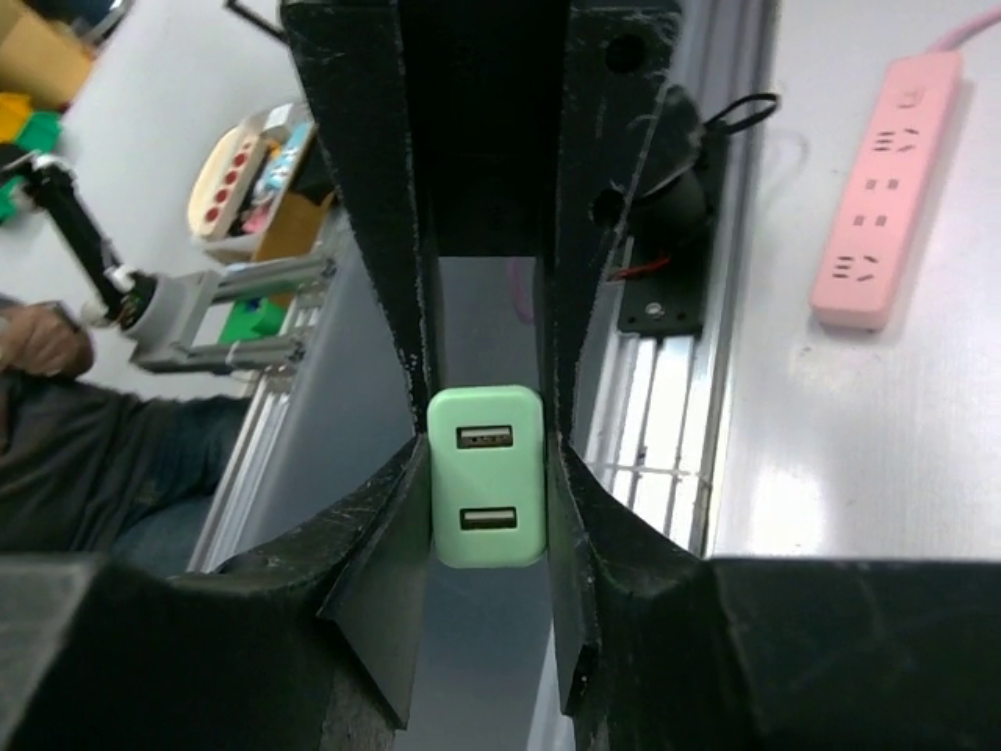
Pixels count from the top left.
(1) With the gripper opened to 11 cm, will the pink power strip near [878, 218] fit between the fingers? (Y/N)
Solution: Y
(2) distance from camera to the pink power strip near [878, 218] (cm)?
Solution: Roughly 38.9 cm
